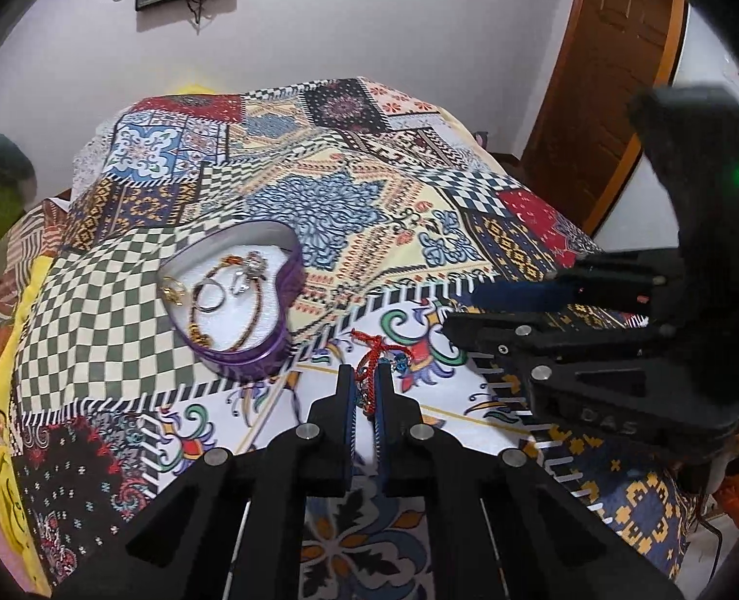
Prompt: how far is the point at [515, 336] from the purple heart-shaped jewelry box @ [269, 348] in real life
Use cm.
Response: Approx. 11.9 centimetres.

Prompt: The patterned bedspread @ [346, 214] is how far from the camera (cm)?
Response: Approx. 23.9 centimetres.

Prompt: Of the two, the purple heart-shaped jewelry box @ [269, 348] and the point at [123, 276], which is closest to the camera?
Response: The purple heart-shaped jewelry box @ [269, 348].

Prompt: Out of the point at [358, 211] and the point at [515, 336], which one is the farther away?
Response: The point at [358, 211].

